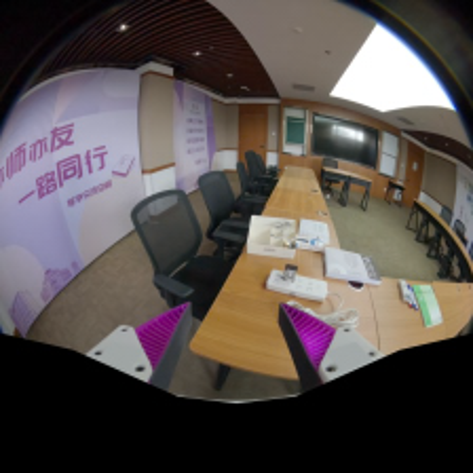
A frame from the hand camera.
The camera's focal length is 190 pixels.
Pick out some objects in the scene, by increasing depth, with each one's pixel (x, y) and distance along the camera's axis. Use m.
- white cable: [349, 317], 0.464 m
- white power strip: [307, 288], 0.603 m
- small black object: [290, 271], 0.615 m
- white book: [338, 265], 0.717 m
- white cardboard box: [258, 237], 0.874 m
- white book: [313, 235], 0.966 m
- black mesh office chair: [167, 226], 1.061 m
- black mesh office chair: [229, 252], 1.801 m
- black mesh office chair: [332, 163], 4.204 m
- large black screen: [336, 138], 4.328 m
- wooden door: [252, 117], 4.858 m

